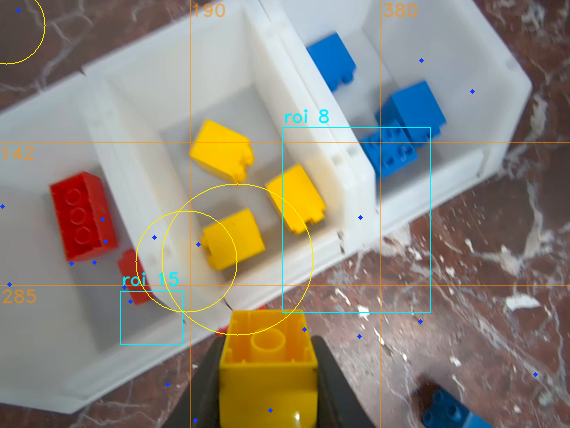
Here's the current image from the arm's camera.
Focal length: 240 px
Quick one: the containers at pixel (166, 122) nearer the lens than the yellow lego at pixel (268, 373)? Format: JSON {"result": false}
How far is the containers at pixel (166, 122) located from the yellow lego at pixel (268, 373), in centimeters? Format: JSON {"result_cm": 21.2}
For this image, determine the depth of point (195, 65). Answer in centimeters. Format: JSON {"result_cm": 17.6}
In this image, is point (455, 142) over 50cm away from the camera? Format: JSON {"result": false}
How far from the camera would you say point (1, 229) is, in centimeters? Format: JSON {"result_cm": 16.3}
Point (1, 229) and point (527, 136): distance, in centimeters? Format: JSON {"result_cm": 44.3}
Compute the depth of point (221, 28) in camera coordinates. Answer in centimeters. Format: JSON {"result_cm": 16.1}
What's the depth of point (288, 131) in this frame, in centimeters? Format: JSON {"result_cm": 19.2}
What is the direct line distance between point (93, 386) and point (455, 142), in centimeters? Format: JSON {"result_cm": 32.4}
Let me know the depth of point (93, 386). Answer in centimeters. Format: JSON {"result_cm": 16.0}
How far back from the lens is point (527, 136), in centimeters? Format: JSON {"result_cm": 23.6}
